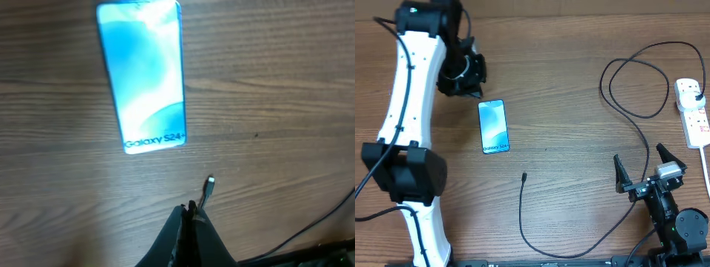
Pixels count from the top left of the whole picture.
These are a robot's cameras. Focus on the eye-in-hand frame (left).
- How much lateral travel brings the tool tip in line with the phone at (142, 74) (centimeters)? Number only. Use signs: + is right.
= -4.9
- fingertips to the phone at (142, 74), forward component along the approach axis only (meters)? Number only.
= 0.172
